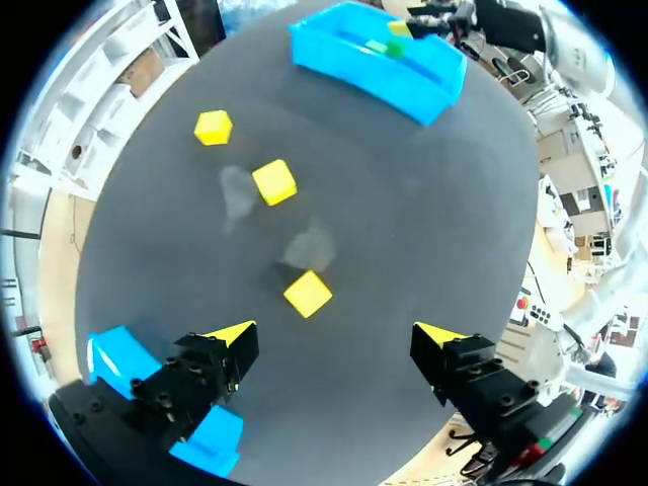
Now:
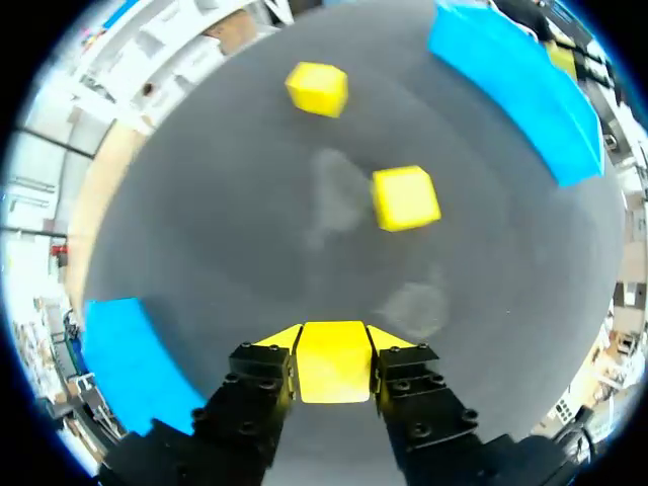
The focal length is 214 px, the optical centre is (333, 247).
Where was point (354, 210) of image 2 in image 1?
[250, 199]
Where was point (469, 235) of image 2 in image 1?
[334, 190]
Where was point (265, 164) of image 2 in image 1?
[189, 189]
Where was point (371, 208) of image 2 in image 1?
[259, 194]
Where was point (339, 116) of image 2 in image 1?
[229, 142]
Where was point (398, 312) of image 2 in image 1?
[295, 257]
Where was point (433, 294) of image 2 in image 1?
[318, 237]
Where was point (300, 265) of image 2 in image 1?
[225, 246]
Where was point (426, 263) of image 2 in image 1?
[305, 218]
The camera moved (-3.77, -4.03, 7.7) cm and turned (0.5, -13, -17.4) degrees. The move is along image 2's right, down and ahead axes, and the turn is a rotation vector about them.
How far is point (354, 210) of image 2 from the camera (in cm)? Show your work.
Same point in image 1: (250, 199)
Lens distortion: too large to triangulate
Depth ≈ 15.2 cm
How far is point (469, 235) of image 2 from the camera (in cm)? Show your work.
Same point in image 1: (334, 190)
Lens distortion: too large to triangulate
Depth ≈ 14.3 cm
